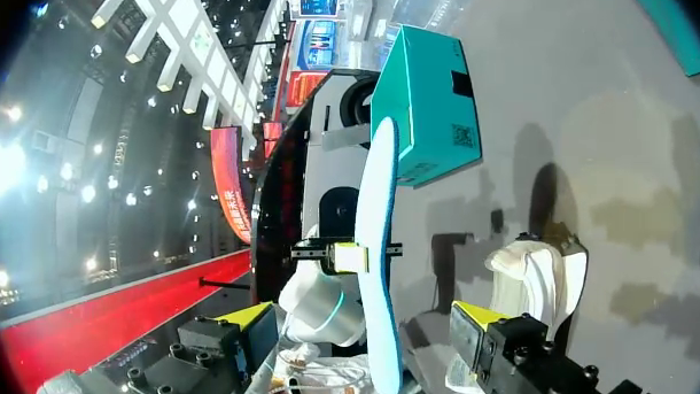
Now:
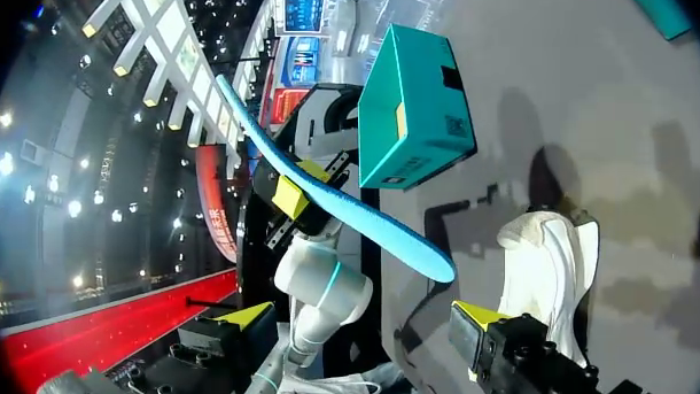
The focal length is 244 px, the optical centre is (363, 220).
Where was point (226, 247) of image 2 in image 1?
[241, 228]
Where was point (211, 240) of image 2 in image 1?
[226, 221]
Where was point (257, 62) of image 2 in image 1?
[273, 45]
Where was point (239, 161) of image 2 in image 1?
[254, 142]
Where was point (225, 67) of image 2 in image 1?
[240, 50]
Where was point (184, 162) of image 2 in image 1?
[199, 145]
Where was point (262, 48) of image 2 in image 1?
[277, 32]
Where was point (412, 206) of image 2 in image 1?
[421, 205]
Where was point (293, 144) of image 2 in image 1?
[308, 129]
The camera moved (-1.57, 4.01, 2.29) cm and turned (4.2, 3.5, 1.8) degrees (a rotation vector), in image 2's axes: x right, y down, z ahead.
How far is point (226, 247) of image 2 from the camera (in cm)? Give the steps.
Same point in image 1: (241, 228)
Lens distortion: too large to triangulate
Depth by eye ≈ 566.0 cm
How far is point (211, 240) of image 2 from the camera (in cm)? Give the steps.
Same point in image 1: (226, 221)
Lens distortion: too large to triangulate
Depth by eye ≈ 598.6 cm
